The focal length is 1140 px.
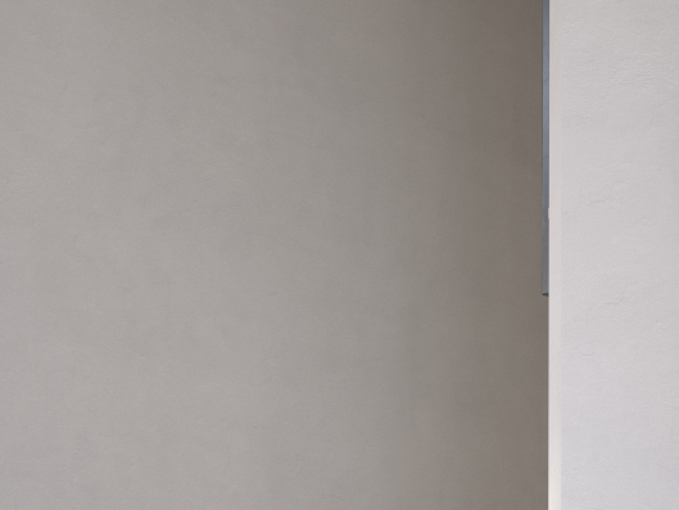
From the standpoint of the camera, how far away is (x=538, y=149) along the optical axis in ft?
13.3

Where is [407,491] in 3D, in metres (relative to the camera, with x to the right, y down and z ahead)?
(0.20, 0.69, 3.34)

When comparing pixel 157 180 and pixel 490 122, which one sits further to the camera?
pixel 490 122

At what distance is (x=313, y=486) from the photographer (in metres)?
3.10

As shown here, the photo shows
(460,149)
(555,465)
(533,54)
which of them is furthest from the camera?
(533,54)

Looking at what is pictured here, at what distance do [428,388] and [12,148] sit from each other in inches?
58.2

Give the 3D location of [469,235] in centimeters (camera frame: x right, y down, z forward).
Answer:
(42, -6, 373)

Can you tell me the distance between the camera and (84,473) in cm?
262

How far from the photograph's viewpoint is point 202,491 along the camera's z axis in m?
2.84

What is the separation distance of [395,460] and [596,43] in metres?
1.66

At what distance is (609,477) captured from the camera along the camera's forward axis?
5.90 ft

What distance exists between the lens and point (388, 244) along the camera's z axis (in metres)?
3.46

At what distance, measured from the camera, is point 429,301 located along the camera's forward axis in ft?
11.6

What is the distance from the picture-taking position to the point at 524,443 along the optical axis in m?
3.74

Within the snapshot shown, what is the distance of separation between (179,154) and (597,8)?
130 cm

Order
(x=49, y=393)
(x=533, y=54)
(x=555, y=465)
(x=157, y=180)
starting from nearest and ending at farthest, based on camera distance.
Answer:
1. (x=555, y=465)
2. (x=49, y=393)
3. (x=157, y=180)
4. (x=533, y=54)

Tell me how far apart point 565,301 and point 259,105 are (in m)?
1.54

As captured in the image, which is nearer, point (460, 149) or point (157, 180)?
point (157, 180)

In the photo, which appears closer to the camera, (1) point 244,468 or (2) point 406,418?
(1) point 244,468

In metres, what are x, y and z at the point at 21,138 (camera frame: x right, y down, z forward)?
(-0.75, -0.28, 2.67)

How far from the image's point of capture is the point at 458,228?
146 inches

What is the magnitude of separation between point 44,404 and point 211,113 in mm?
942

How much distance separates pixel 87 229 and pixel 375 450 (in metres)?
1.09
